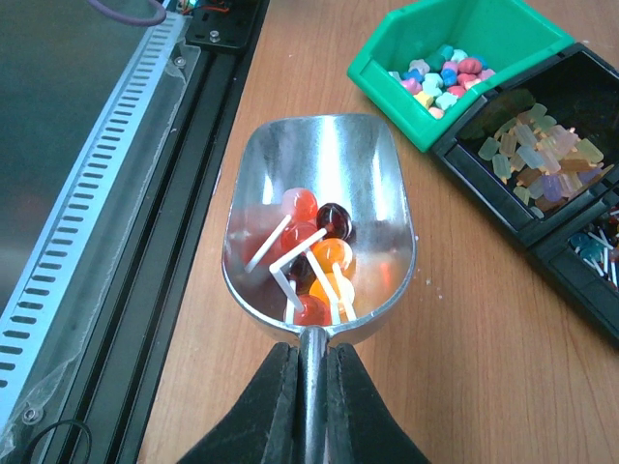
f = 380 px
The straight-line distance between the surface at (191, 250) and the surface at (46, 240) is 12.0 cm.
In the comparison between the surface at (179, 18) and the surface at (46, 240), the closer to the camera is the surface at (46, 240).
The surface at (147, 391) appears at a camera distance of 26.8 cm.
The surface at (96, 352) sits 27.5 cm from the camera.
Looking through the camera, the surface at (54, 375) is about 26.4 cm away.
